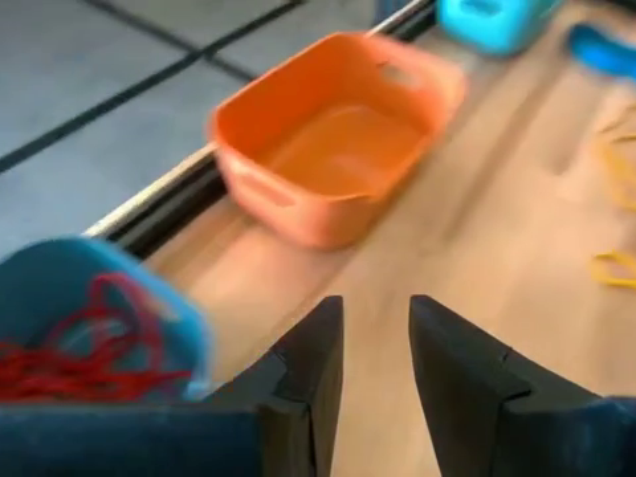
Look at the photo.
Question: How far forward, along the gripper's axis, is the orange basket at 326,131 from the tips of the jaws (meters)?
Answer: 0.23 m

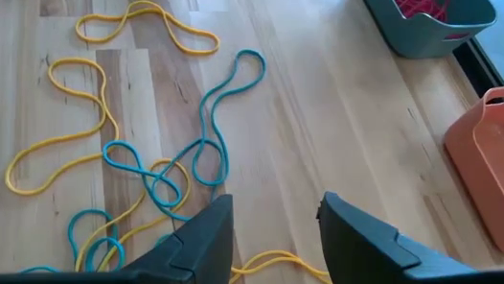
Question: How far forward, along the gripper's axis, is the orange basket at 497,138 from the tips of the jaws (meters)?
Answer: 0.22 m

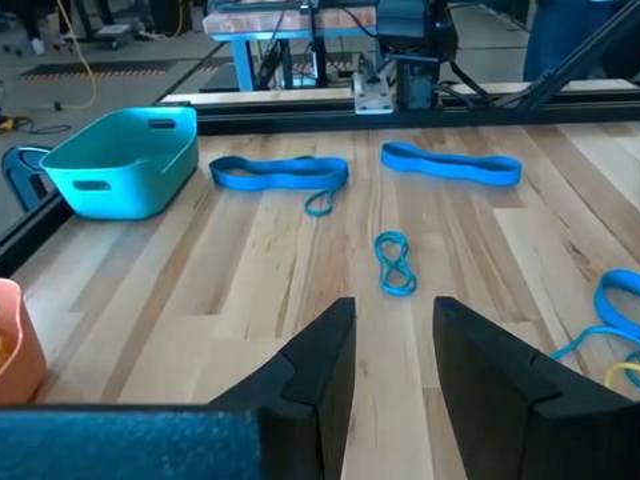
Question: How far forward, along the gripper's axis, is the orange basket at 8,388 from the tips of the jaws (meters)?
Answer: 0.09 m

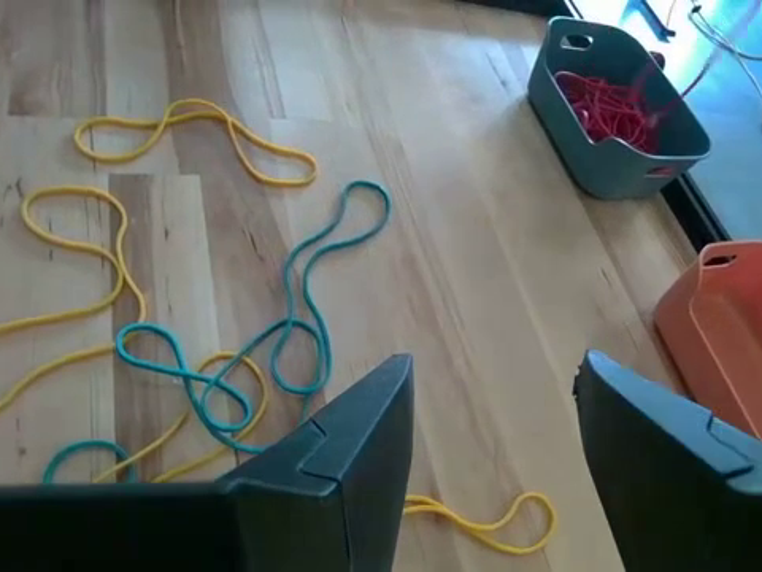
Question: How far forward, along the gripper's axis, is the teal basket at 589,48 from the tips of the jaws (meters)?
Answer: 0.40 m

